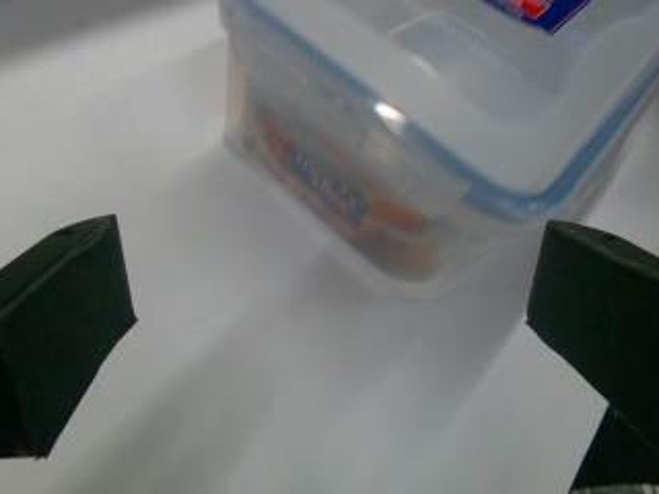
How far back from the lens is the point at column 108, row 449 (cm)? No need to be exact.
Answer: 12cm.
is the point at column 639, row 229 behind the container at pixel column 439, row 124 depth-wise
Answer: Yes.
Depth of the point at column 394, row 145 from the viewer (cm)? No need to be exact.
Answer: 12cm.
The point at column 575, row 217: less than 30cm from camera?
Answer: Yes.
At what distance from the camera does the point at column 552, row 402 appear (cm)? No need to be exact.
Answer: 16cm.
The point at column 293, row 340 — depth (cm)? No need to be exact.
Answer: 15cm.
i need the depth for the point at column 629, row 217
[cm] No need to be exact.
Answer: 23cm.
